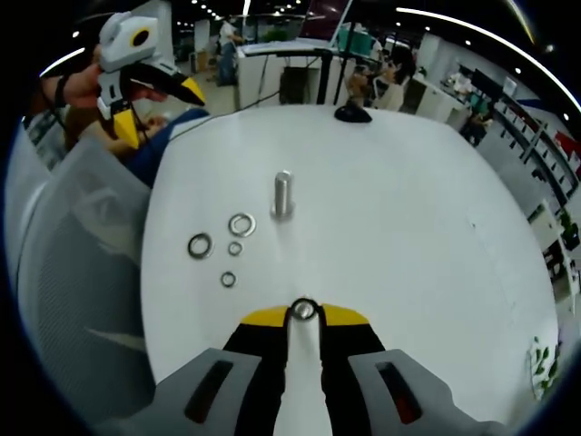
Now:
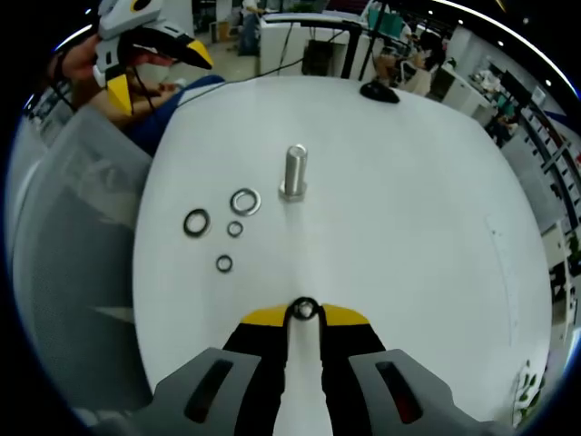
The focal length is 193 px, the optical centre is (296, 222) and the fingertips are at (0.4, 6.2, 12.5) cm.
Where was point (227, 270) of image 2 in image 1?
[231, 285]
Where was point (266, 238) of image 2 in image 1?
[263, 254]
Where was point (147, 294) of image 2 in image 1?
[157, 313]
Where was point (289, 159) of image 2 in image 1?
[277, 184]
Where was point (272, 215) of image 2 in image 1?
[267, 234]
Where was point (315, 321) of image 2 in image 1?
[315, 321]
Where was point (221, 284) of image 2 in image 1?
[226, 298]
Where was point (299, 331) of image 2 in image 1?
[298, 331]
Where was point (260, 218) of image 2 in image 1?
[257, 237]
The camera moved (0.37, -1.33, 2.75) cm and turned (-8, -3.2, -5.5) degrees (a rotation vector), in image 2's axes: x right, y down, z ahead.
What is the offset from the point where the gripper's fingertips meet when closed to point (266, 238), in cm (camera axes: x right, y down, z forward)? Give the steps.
Match in image 1: (263, 254)
Lens distortion: small
Without the rotation = (263, 254) rotated by (8, 3.2, 5.5) degrees = (273, 224)
Disparity in y = 224 − 238 = -14 px
Pixels from centre = 224 − 222 = 2 px
Depth = (focal length × move down − pixels from centre × move ahead) / disparity = (193 × (-1.33) − 2 × 2.75) / (-14) = (-256.69 − 5.5) / (-14) = -262.19 / (-14) = 18.7 cm
Right of the camera = (x − centre x) × depth / focal length = (266 − 296) × 18.7 / 193 = -2.9 cm
Down from the camera = (y − centre y) × depth / focal length = (238 − 222) × 18.7 / 193 = 1.6 cm
From the fingertips = (right, down, depth) − fingertips = (-2.9, 1.6, 18.7) − (0.4, 6.2, 12.5) = (-3.3, -4.6, 6.2) cm
If I closed now, would that point be between the fingertips? no
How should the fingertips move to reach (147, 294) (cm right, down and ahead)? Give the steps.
Match in image 1: (157, 313)
Lens distortion: too large to triangulate
Depth by eye ≈ 15.5 cm
Right of the camera ≈ -16.6 cm
Down from the camera ≈ 8.0 cm
From the fingertips = (right, down, depth) − fingertips = (-16.6, 8.0, 15.5) − (0.4, 6.2, 12.5) = (-17.0, 1.8, 3.0) cm
If I closed now, would that point be between the fingertips? no
